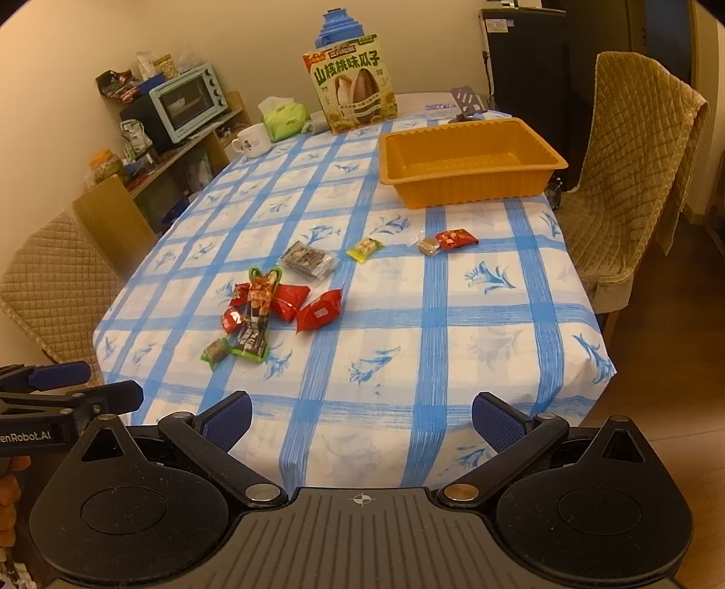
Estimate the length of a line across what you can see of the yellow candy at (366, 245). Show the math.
Physical size: about 4.0 cm
Endpoints: (352, 258), (375, 239)
Size in the image = sqrt((375 - 352)^2 + (258 - 239)^2) = 30 px
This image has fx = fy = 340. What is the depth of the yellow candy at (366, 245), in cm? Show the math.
Depth = focal length * physical size / size in the image = 340 * 4.0 / 30 = 45.3 cm
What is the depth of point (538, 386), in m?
0.283
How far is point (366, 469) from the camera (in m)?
0.282
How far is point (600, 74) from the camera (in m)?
0.605
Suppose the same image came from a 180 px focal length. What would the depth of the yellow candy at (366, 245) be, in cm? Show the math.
Depth = focal length * physical size / size in the image = 180 * 4.0 / 30 = 24.0 cm
